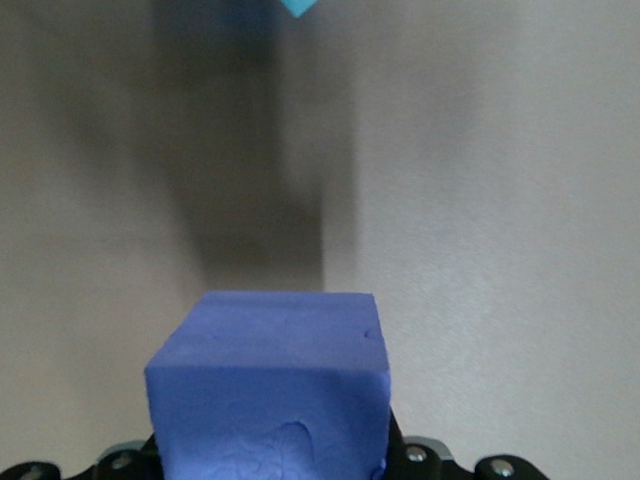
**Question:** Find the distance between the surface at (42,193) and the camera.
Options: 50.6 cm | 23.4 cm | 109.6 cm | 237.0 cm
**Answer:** 23.4 cm

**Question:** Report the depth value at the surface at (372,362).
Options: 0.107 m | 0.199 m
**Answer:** 0.107 m

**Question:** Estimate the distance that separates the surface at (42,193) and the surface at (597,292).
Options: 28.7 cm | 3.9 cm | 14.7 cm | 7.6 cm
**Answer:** 28.7 cm

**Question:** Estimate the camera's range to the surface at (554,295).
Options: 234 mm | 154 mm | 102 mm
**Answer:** 234 mm

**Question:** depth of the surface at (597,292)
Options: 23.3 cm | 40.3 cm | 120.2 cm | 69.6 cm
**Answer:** 23.3 cm

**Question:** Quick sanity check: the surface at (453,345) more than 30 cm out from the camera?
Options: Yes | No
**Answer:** No

